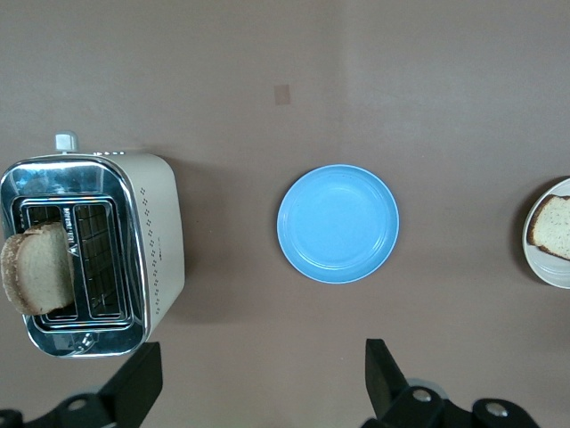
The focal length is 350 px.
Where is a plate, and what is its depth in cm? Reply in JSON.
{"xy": [337, 218], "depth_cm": 57.6}
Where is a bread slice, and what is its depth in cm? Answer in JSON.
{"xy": [34, 258], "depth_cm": 37.2}
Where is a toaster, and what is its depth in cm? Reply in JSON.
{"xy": [113, 200], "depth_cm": 38.5}
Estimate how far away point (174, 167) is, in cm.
55.7
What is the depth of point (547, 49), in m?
0.53
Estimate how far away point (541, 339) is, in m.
0.64
